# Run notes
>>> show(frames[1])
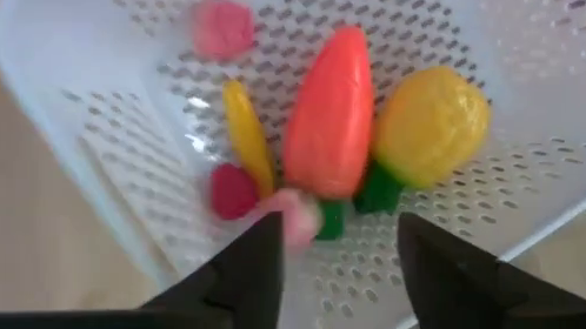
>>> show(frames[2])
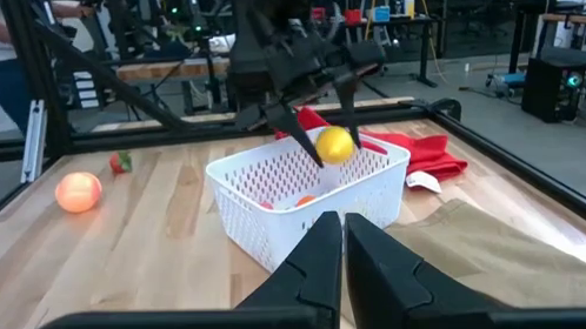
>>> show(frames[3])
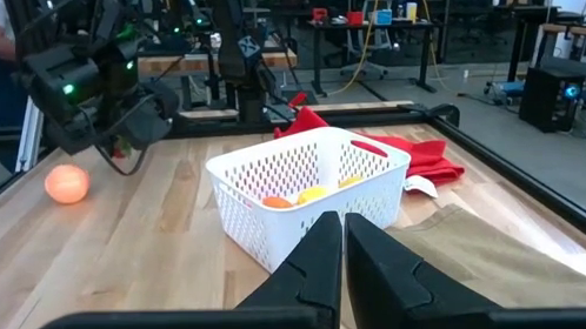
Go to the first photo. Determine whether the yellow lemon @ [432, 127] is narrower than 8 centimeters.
Yep.
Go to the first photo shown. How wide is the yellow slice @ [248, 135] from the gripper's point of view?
I'd estimate 1.6 centimeters.
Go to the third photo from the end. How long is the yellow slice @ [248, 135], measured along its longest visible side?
Looks like 5.7 centimeters.
